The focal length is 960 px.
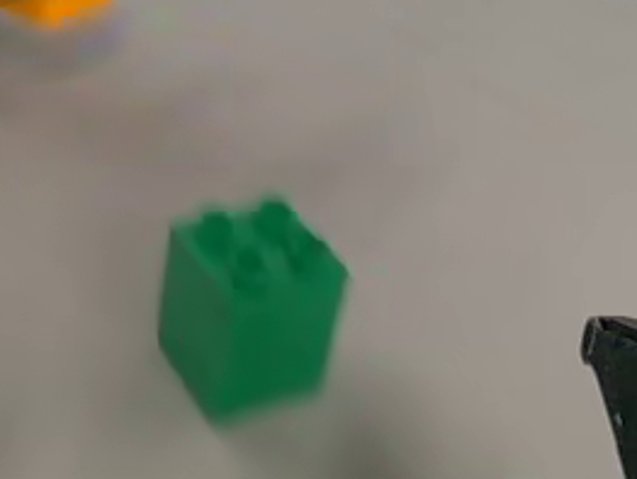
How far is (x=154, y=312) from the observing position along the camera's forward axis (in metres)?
0.253

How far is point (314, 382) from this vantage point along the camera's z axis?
0.764 feet

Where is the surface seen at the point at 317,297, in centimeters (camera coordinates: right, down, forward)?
(-0.1, 1.3, 21.7)

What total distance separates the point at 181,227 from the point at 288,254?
0.086 feet

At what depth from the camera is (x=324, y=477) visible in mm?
215

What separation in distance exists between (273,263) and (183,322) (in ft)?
0.096

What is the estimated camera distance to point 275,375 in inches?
8.86

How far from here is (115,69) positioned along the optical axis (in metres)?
0.370

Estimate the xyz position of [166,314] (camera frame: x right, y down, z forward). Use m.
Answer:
(-0.039, 0.019, 0.237)

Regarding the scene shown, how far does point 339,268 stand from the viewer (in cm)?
21.8

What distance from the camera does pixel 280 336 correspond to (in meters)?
0.218

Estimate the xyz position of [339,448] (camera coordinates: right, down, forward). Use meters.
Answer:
(0.004, 0.049, 0.223)

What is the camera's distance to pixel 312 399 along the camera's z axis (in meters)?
0.236

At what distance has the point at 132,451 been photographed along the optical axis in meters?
0.213
